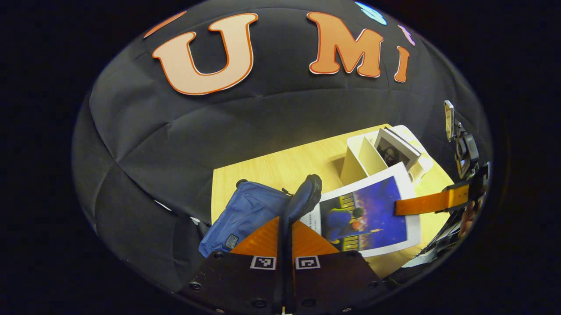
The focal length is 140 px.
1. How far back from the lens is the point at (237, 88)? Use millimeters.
363 millimeters
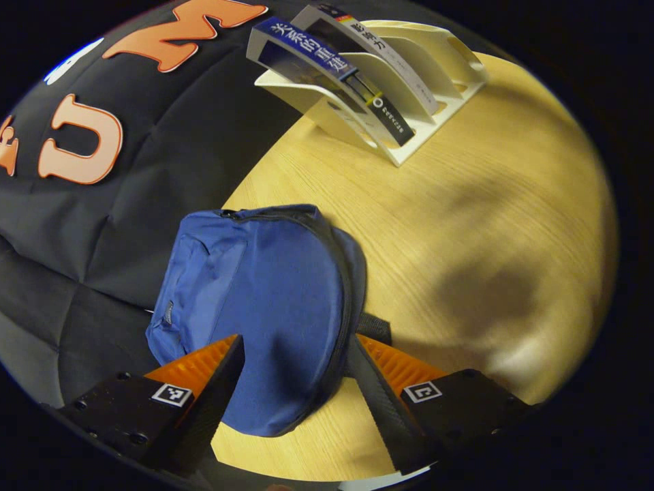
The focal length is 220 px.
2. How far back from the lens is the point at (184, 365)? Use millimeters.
81 millimeters
